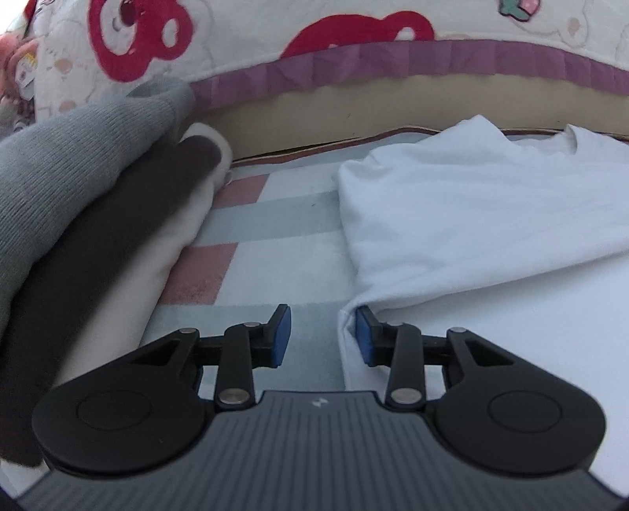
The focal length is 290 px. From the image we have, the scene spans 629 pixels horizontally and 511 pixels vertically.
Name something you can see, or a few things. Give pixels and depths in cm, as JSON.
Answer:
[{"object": "purple-frilled quilt", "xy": [392, 63], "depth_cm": 28.5}, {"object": "white shirt", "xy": [471, 204], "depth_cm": 20.4}, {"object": "checked mat", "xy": [276, 220], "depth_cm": 27.0}]

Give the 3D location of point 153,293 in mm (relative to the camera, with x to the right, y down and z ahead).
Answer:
(-129, 35, 206)

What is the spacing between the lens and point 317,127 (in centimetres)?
35.7

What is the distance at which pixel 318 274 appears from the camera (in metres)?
0.211

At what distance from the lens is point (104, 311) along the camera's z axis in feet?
0.495

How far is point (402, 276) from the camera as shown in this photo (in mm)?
166

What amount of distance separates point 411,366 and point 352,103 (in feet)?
1.085

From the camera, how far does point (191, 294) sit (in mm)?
224

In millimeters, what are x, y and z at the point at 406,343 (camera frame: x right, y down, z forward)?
(29, 30, 88)

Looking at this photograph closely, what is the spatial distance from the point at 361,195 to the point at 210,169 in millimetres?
169

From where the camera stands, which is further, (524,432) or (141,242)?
(141,242)

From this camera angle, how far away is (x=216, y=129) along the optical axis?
36.2 centimetres

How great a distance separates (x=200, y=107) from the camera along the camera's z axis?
1.086ft

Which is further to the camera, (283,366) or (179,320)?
(179,320)

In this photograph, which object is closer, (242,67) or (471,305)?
(471,305)

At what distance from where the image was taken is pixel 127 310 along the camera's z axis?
173mm

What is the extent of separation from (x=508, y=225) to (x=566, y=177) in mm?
122

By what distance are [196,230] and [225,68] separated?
20.4cm
